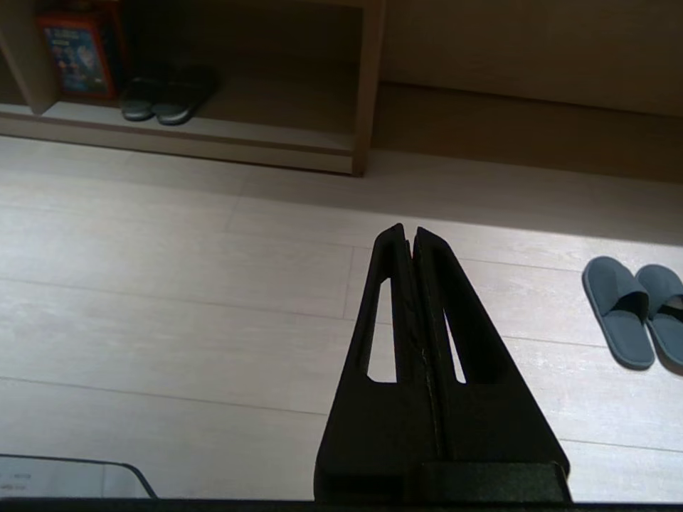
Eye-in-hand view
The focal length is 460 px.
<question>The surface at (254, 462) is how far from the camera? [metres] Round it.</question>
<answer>About 0.70 m from the camera.</answer>
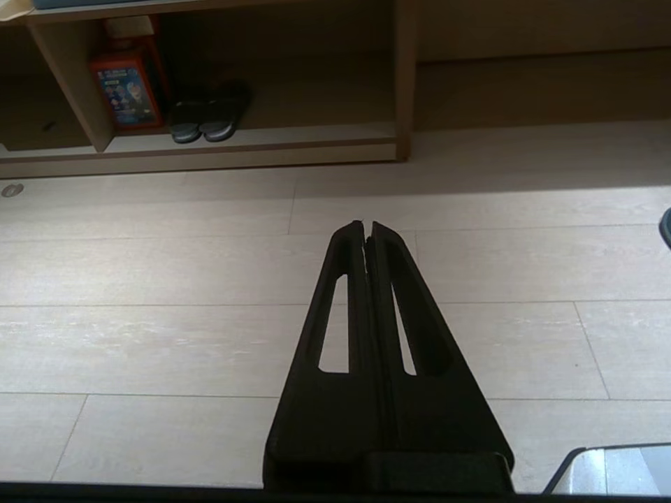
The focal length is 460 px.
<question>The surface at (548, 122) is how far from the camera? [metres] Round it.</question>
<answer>About 1.24 m from the camera.</answer>
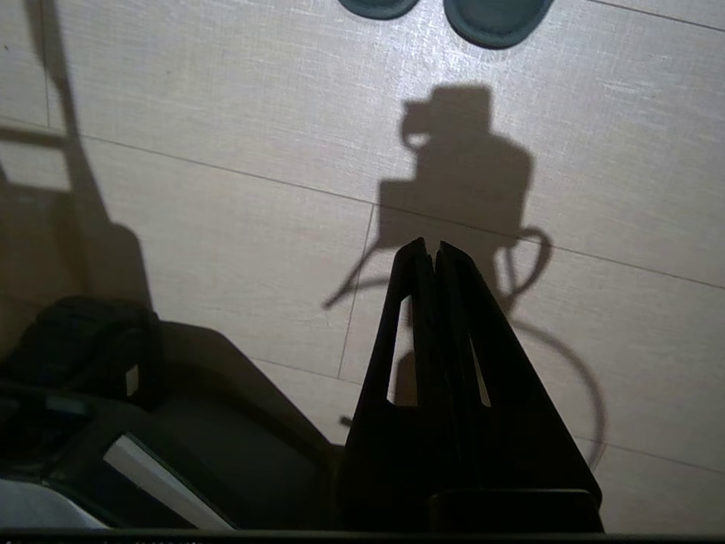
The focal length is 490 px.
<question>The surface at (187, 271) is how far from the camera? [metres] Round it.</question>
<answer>About 0.51 m from the camera.</answer>
